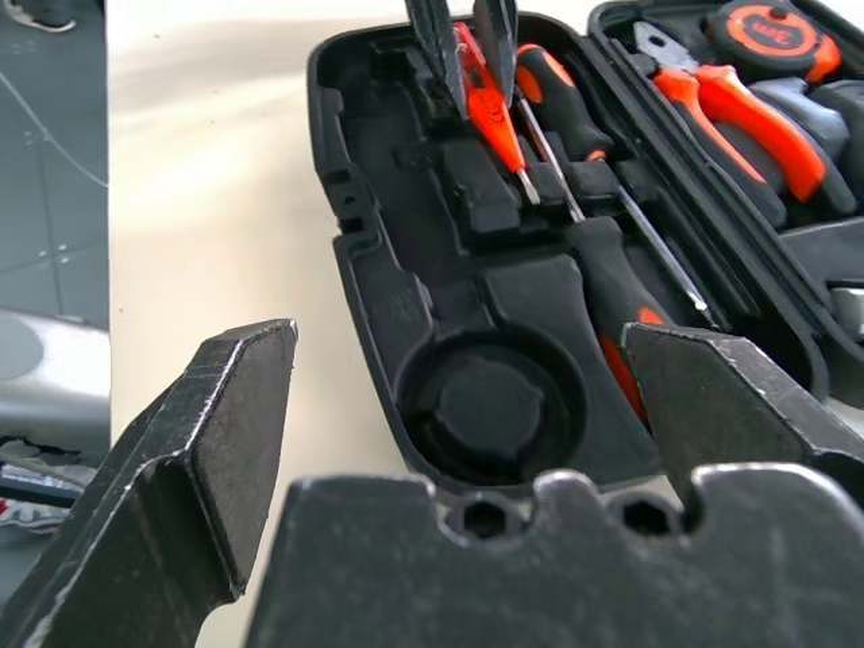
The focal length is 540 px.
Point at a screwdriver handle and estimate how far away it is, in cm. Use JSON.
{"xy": [547, 87], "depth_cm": 24.3}
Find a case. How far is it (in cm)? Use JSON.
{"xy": [496, 385], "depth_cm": 17.6}
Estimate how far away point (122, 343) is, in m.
0.197
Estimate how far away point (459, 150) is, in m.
0.228
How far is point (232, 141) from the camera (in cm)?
26.7
